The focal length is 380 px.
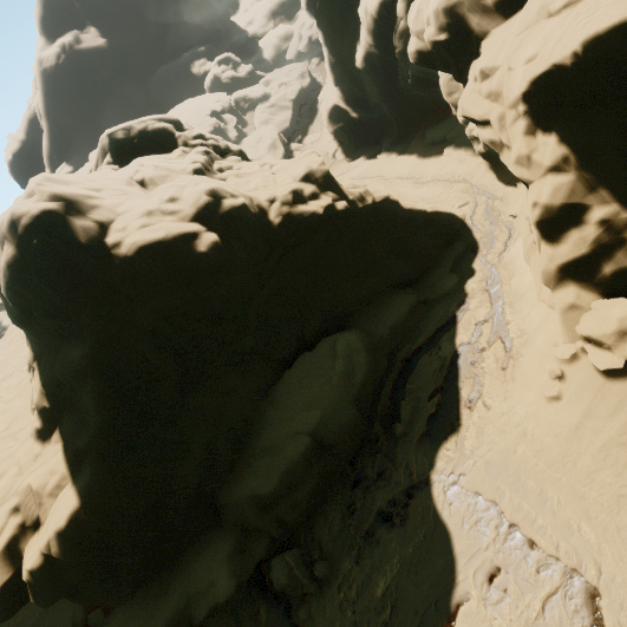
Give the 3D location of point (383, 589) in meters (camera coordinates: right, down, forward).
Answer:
(1.69, 6.62, 9.33)

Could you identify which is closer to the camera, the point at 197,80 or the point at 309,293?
the point at 309,293

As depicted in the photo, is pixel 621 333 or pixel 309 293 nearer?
pixel 621 333

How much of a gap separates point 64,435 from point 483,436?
11746 mm

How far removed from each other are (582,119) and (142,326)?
42.5ft

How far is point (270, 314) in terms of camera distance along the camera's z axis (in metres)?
15.7

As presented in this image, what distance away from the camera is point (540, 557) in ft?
26.3

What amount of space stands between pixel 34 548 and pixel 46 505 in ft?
3.17

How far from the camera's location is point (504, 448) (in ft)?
32.5

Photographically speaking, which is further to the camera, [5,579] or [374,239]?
[374,239]

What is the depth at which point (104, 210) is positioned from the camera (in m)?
10.3

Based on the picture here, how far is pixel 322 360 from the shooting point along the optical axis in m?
13.7

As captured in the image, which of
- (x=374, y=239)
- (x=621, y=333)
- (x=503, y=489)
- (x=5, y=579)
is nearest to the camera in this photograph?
(x=621, y=333)

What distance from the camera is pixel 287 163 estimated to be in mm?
15203

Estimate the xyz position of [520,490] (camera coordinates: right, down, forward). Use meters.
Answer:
(4.93, 4.20, 9.05)

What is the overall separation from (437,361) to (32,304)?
12151 mm

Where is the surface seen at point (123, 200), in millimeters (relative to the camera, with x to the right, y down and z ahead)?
(-5424, -3261, 10837)

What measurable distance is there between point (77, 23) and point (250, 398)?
296 feet

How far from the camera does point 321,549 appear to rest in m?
10.9

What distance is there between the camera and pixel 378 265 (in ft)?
52.1

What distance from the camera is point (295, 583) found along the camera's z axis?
10.3 metres

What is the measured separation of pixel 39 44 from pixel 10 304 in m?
87.9

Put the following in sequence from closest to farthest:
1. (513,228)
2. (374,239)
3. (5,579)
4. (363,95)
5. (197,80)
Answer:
(5,579) → (374,239) → (513,228) → (363,95) → (197,80)
